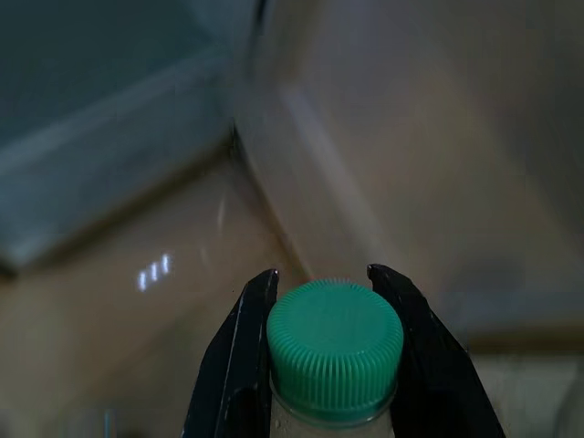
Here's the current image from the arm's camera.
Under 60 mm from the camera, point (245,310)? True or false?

false

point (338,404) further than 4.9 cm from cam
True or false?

true

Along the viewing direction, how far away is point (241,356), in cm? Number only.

7.1

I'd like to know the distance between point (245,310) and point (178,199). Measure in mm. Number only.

776

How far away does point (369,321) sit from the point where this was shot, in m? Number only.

0.074

